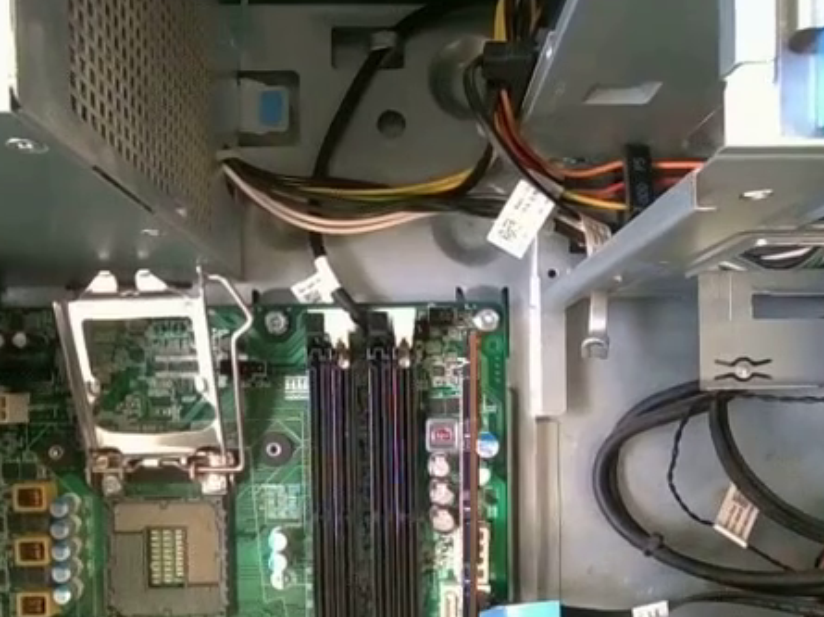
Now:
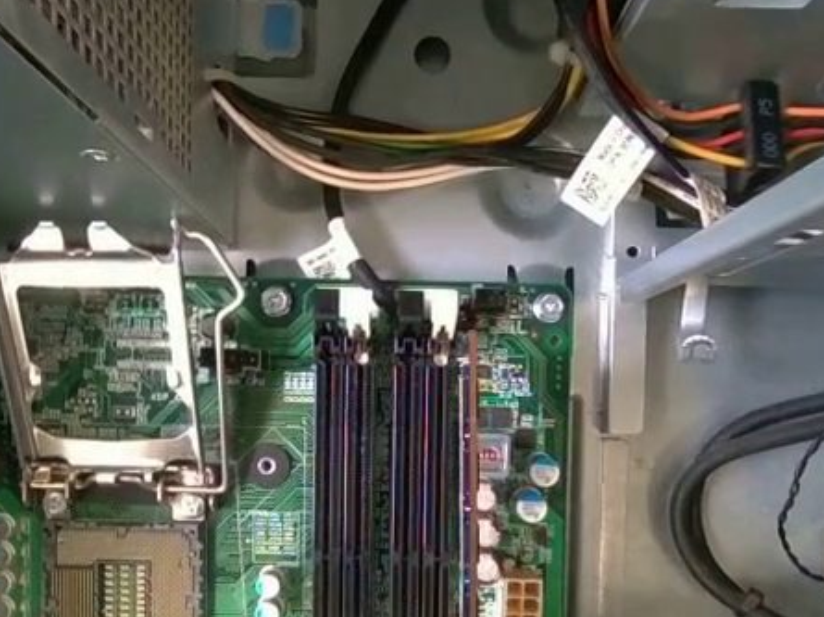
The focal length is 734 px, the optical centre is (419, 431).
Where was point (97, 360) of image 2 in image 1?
[140, 372]
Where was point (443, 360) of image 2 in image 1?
[406, 363]
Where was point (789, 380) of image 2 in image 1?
[682, 369]
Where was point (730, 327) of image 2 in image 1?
[633, 329]
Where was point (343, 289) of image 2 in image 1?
[327, 312]
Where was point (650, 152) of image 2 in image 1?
[551, 203]
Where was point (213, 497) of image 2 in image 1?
[233, 475]
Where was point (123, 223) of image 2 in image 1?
[157, 267]
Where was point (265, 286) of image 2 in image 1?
[268, 310]
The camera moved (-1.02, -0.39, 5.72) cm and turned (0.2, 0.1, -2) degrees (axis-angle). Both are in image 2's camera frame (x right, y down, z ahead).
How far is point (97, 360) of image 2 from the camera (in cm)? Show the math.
Match in image 1: (140, 372)
Lens distortion: small
Without the rotation = (140, 372) rotated by (-0.2, -0.1, 2) degrees = (141, 365)
Disparity in x = 141 - 97 = 44 px
Pixels from centre = 141 - 419 = -278 px
Depth = (focal length * move right - pixels from centre * move ahead) / disparity = (734 * (-1.02) - (-278) * 5.72) / 44 = (-748.68 - (-1590.16)) / 44 = 841.48 / 44 = 19.1 cm
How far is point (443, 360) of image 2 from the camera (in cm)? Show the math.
Match in image 1: (406, 363)
Lens distortion: small
Without the rotation = (406, 363) rotated by (-0.2, -0.1, 2) degrees = (407, 365)
Disparity in x = 407 - 443 = -36 px
Pixels from centre = 407 - 419 = -12 px
Depth = (focal length * move right - pixels from centre * move ahead) / disparity = (734 * (-1.02) - (-12) * 5.72) / (-36) = (-748.68 - (-68.64)) / (-36) = -680.04 / (-36) = 18.9 cm
